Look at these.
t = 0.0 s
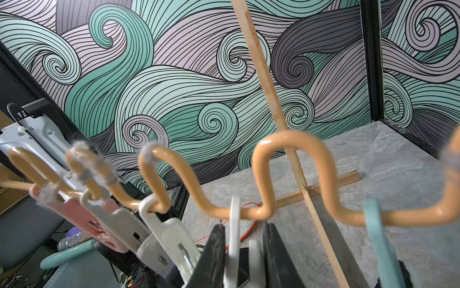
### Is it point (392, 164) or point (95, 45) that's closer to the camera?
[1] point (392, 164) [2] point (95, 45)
[1]

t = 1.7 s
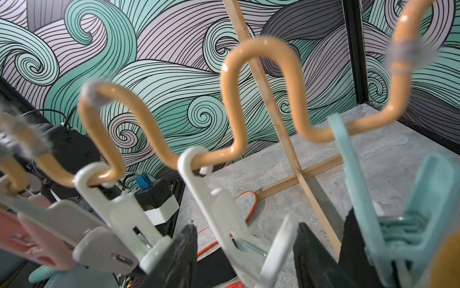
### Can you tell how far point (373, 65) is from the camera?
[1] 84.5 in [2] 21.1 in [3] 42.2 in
[2]

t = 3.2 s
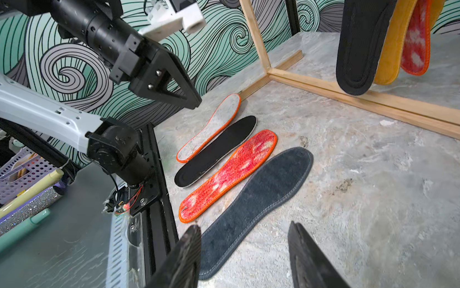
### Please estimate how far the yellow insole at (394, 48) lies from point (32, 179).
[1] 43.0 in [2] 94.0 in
[1]

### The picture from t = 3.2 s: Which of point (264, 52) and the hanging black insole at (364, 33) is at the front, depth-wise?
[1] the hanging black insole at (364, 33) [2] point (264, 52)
[1]

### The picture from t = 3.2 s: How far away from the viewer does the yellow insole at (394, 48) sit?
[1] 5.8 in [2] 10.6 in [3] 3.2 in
[2]

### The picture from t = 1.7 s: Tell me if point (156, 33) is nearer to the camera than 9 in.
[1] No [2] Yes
[1]

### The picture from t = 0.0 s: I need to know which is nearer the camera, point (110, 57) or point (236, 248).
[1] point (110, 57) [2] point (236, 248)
[2]

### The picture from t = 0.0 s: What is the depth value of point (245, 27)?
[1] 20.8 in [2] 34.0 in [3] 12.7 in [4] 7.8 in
[3]

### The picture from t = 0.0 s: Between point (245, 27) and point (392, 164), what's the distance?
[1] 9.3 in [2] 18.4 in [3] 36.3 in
[2]

